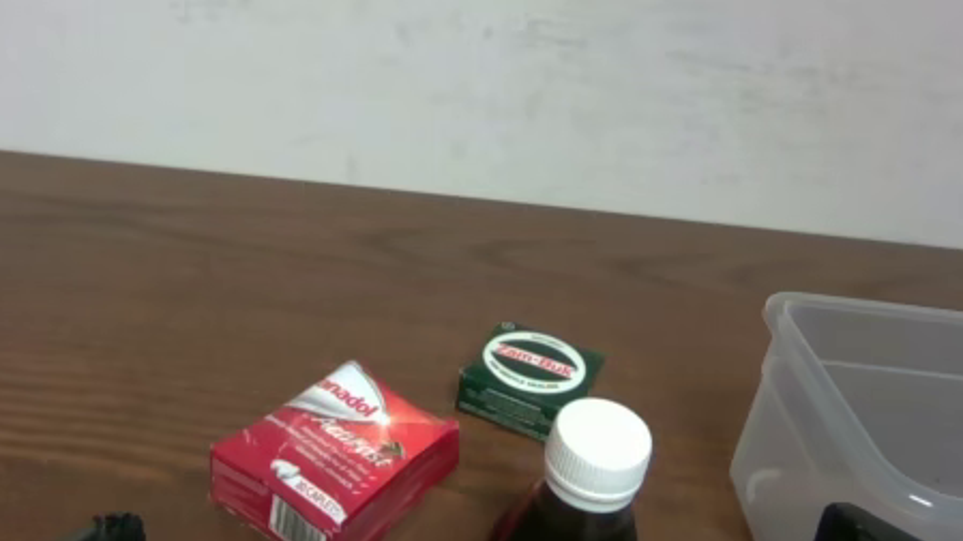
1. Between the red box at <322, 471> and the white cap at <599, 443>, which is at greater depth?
the red box
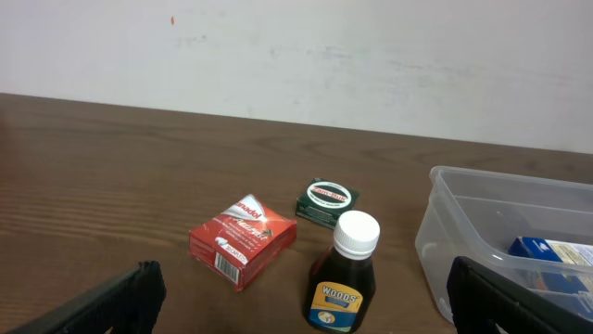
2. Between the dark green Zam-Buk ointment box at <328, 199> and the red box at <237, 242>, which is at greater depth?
the dark green Zam-Buk ointment box
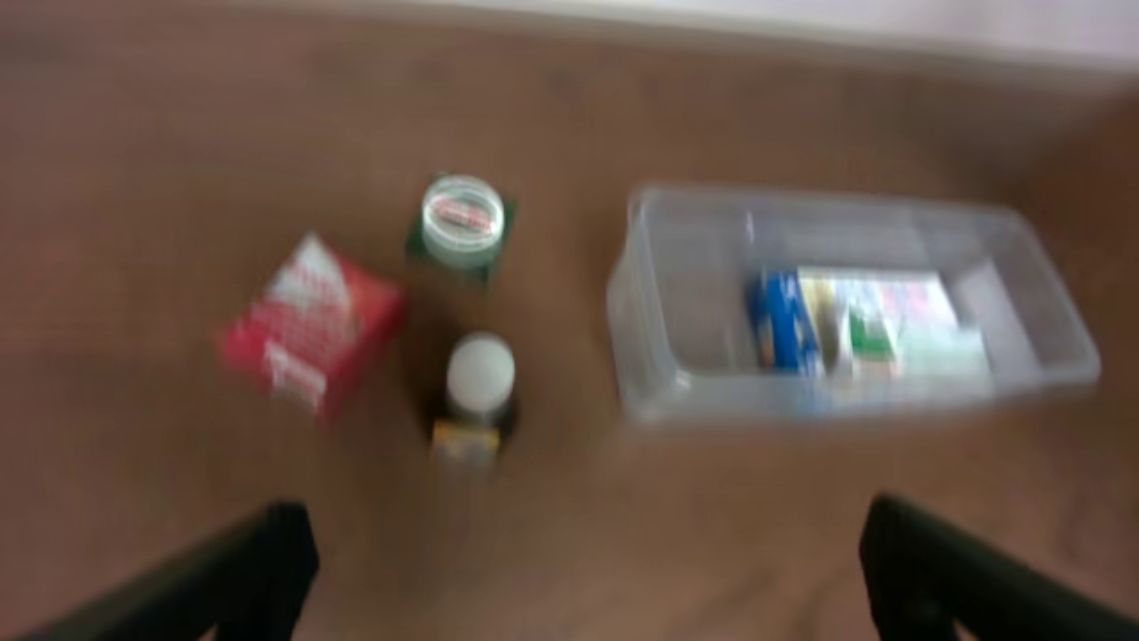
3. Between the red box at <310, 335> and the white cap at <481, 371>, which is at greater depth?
the red box
